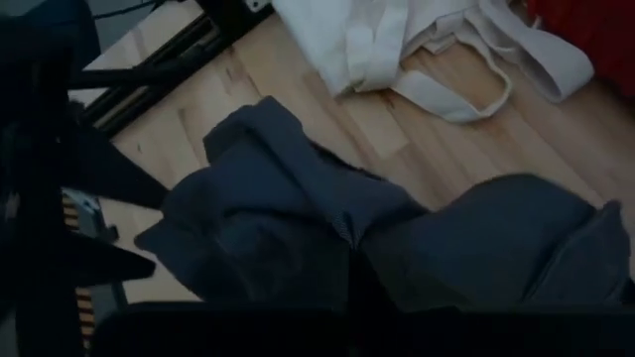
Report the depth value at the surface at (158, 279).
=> Roughly 474 mm.
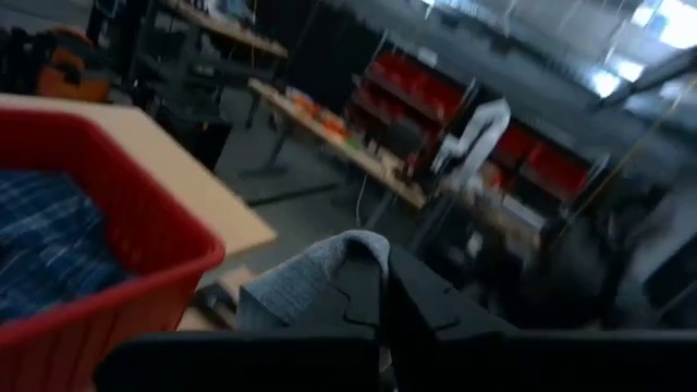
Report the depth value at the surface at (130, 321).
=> Roughly 461 mm.
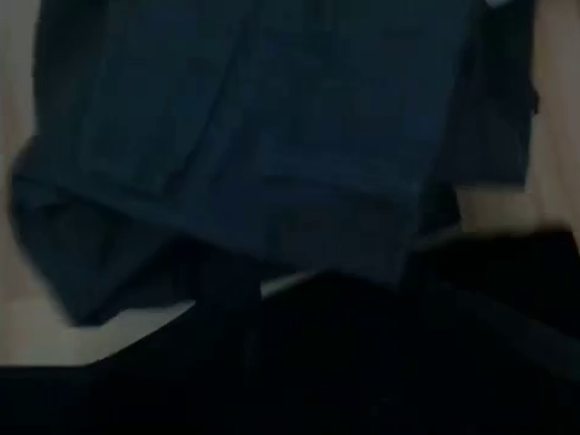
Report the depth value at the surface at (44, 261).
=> Roughly 190 mm.
